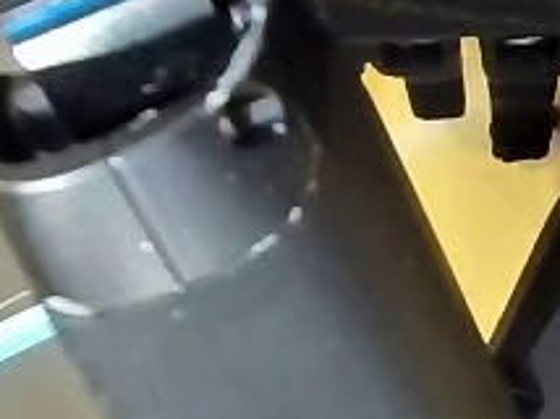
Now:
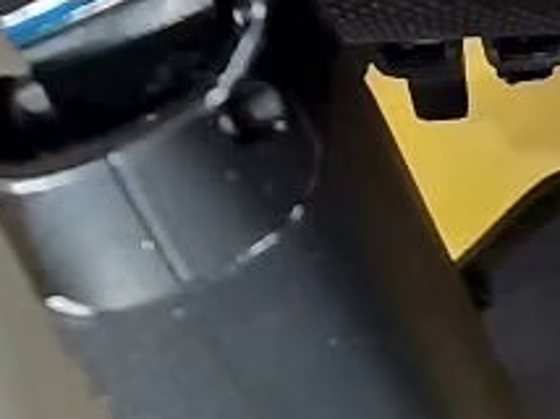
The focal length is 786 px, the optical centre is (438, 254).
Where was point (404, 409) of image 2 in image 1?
on the gripper
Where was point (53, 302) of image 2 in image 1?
on the gripper
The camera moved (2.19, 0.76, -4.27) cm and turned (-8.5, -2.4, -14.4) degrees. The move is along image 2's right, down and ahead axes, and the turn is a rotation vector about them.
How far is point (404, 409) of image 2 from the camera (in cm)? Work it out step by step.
Same point in image 1: it moves with the camera, so can't triangulate
Depth by eye ≈ 6.3 cm
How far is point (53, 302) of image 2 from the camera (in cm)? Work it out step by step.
Same point in image 1: it moves with the camera, so can't triangulate
Depth by eye ≈ 5.5 cm
